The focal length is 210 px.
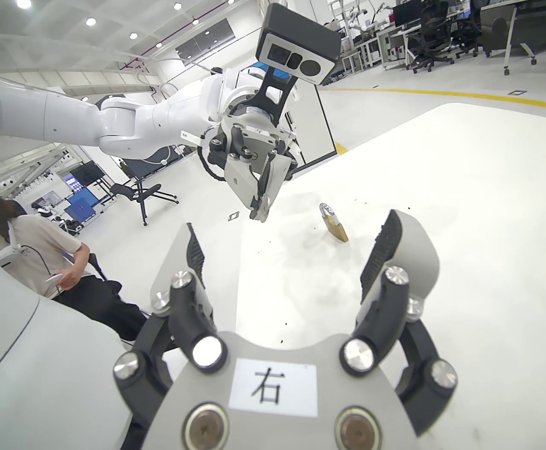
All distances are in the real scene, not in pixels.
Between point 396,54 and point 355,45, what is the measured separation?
134.6 cm

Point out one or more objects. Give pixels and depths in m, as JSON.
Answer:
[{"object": "table", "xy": [468, 192], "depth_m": 0.257}, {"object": "brass lock", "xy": [334, 224], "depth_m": 0.290}, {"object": "key", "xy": [263, 205], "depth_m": 0.163}]

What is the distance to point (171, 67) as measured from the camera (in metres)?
5.71

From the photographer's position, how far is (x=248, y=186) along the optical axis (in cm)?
16.3

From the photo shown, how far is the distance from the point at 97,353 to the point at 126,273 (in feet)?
9.65

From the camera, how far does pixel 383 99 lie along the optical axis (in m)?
3.35

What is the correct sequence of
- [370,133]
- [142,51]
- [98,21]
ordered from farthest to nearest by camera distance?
1. [142,51]
2. [98,21]
3. [370,133]

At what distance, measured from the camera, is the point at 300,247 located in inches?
13.42

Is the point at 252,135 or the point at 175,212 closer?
the point at 252,135

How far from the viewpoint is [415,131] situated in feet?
1.44

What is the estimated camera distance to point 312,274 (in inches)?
11.27

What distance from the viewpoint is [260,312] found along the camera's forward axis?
0.923ft

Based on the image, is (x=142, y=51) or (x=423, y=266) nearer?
(x=423, y=266)

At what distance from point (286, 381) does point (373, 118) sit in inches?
139.10

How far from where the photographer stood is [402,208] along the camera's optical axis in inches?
11.53

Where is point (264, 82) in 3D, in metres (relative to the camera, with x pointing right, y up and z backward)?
(-0.012, 0.151, -0.218)

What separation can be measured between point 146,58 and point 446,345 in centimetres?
813.7

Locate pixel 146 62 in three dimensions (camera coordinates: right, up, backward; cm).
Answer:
(-388.5, 474.7, -565.0)
